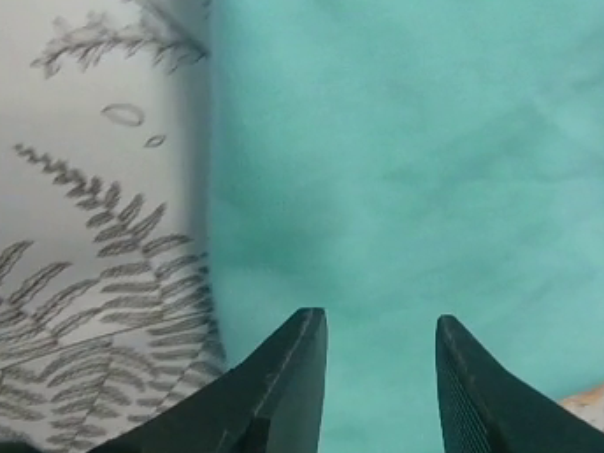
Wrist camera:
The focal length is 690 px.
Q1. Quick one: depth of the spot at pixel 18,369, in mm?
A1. 164 millimeters.

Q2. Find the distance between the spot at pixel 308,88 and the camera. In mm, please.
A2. 154 millimeters.

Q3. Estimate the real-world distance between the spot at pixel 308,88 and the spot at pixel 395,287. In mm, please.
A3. 67 millimeters.

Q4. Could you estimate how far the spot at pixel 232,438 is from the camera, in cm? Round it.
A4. 8 centimeters.

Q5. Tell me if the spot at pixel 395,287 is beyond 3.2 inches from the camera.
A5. Yes.

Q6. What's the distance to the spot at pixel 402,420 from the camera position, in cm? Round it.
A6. 22 centimeters.

